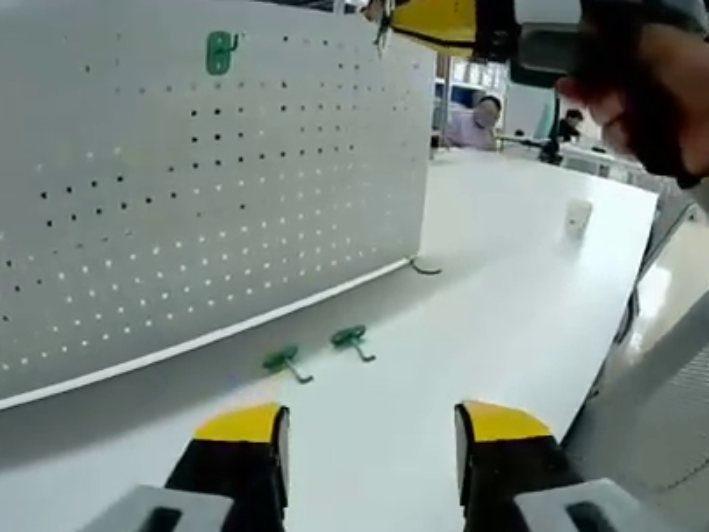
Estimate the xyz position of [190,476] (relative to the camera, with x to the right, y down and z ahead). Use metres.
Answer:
(-0.037, 0.049, 0.069)

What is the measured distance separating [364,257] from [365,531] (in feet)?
1.270

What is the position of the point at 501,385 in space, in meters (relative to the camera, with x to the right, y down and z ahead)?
(0.153, 0.129, 0.360)

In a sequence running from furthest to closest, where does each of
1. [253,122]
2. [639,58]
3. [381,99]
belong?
[381,99], [253,122], [639,58]

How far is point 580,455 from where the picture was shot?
0.871 feet

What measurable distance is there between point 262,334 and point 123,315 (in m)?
0.166

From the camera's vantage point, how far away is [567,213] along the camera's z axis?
771mm

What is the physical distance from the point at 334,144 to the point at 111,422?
0.396 metres

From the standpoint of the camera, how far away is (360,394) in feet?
1.158

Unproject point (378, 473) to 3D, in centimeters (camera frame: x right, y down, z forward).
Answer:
(1.8, 16.9, 26.8)

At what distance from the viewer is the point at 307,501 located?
9.49 inches

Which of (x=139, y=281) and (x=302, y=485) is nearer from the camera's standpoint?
(x=302, y=485)

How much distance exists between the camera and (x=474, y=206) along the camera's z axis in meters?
0.954

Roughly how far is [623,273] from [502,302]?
33.1cm

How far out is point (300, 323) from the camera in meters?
0.455

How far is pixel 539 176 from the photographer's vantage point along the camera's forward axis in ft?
4.654

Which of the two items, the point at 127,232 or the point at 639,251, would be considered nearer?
the point at 127,232

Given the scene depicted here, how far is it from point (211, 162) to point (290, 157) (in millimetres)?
95

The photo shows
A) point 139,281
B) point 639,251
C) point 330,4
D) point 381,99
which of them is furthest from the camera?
point 330,4

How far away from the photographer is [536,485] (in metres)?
0.066

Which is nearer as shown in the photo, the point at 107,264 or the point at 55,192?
the point at 55,192

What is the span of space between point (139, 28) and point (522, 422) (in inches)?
14.57

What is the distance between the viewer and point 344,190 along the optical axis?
0.472m
